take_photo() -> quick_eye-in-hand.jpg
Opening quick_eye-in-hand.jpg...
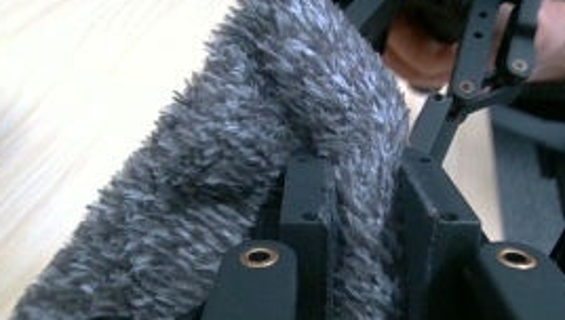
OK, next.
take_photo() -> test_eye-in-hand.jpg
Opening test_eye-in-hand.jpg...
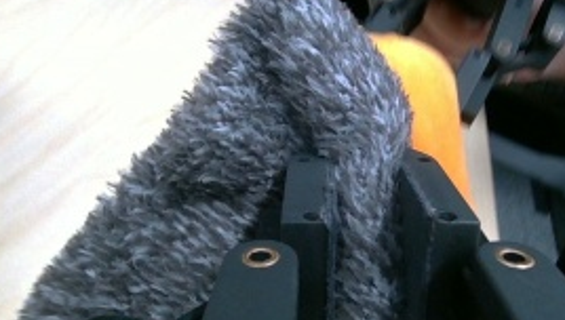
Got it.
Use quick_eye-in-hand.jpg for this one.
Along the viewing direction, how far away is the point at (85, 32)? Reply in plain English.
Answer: That's 41.1 cm.
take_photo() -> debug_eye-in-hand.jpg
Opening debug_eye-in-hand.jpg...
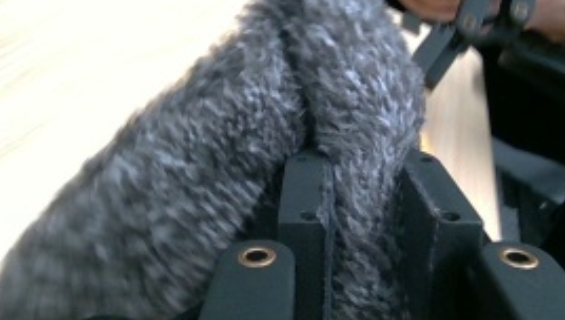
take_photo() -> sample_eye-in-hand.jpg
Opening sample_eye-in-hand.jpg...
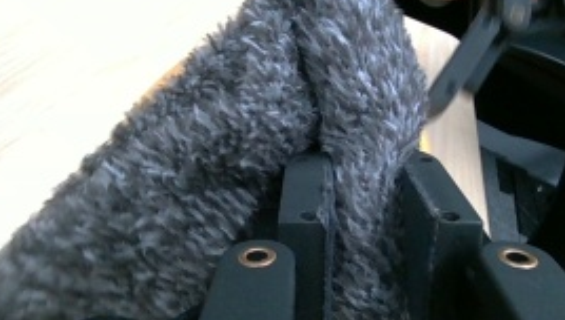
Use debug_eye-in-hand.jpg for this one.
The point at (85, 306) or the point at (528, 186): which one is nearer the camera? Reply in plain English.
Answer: The point at (85, 306), by the look of it.
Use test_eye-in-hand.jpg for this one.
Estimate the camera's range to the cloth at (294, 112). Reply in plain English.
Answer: Depth: 9.4 cm.
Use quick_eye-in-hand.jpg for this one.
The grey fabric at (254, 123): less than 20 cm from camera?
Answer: Yep
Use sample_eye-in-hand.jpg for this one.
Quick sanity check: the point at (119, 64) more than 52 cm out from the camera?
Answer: Nope
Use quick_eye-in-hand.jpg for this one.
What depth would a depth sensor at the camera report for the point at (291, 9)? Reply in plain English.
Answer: Around 9.3 cm.
